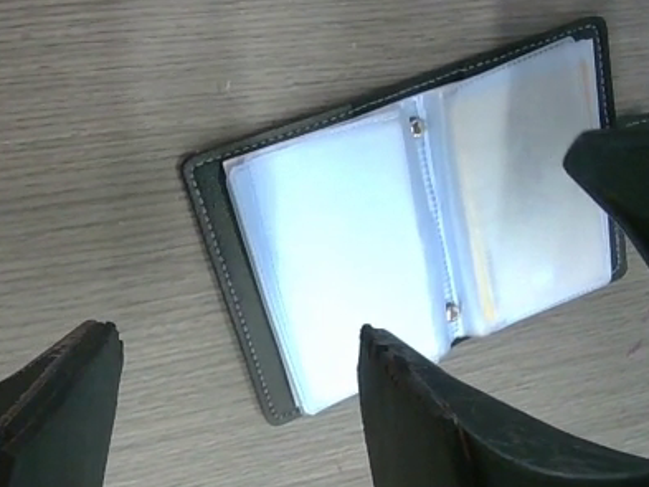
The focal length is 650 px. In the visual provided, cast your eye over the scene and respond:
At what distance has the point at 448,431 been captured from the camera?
3.43 inches

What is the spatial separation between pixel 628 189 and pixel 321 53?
0.099 metres

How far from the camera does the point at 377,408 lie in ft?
0.414

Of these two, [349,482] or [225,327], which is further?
[349,482]

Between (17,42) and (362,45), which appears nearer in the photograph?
(17,42)

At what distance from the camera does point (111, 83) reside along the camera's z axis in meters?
0.187

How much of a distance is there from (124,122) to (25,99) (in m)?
0.029

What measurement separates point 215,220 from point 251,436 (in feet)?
0.279

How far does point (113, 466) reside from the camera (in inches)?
8.67

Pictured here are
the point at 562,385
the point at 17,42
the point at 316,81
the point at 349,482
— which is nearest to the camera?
the point at 17,42

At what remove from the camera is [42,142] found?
0.604 feet

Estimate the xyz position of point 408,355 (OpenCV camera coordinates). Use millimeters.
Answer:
(15, 21, 122)

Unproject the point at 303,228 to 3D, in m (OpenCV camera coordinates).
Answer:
(-0.007, -0.005, 0.214)

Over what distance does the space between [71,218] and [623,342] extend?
0.235m

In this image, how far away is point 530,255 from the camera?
0.818ft

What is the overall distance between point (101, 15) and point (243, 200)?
0.069 meters

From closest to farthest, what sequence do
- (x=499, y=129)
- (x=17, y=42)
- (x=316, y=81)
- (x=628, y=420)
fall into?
1. (x=17, y=42)
2. (x=316, y=81)
3. (x=499, y=129)
4. (x=628, y=420)

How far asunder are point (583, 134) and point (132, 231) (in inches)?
5.48

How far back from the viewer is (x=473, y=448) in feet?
0.264

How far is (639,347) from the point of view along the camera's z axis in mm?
298

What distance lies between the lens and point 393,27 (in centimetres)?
21.6

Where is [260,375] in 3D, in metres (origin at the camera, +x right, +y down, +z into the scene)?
(-0.023, 0.047, 0.231)

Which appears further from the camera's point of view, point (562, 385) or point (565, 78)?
point (562, 385)
